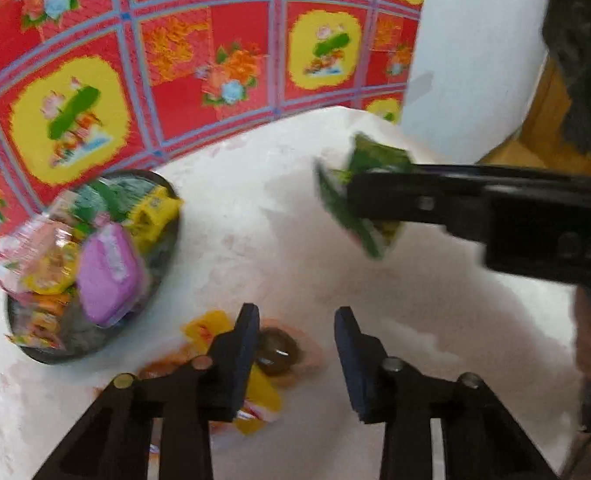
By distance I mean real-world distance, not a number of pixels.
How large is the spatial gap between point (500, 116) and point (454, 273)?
1.433 metres

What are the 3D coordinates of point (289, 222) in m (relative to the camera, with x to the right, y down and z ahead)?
(-0.004, -0.012, 0.187)

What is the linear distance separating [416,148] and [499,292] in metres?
0.165

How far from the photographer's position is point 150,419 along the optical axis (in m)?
0.061

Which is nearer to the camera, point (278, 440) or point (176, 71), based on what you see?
point (278, 440)

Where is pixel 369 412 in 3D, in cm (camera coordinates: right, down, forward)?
(2.1, 4.8, 6.2)

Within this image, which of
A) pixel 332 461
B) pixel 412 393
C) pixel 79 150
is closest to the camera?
pixel 412 393

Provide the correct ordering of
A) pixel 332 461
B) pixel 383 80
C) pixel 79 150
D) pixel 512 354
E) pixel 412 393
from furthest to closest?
pixel 383 80
pixel 79 150
pixel 512 354
pixel 332 461
pixel 412 393

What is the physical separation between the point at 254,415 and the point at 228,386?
4.8cm

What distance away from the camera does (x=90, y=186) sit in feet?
0.495

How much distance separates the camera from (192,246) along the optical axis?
0.568ft

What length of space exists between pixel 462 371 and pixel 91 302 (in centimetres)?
21.4

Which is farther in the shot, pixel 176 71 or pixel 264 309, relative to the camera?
pixel 176 71

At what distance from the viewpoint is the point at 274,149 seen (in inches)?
9.56

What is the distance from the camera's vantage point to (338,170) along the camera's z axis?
0.123 metres

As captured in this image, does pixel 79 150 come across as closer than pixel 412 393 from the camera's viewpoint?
No

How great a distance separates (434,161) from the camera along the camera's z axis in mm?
233

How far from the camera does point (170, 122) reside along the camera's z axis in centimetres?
22.5

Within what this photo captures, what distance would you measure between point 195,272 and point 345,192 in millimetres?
106

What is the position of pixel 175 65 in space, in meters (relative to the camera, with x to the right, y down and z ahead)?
(-0.109, -0.159, 0.187)

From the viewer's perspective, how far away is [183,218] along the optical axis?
7.47 inches

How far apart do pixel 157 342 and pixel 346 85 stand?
374 millimetres

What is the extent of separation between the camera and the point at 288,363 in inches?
4.96
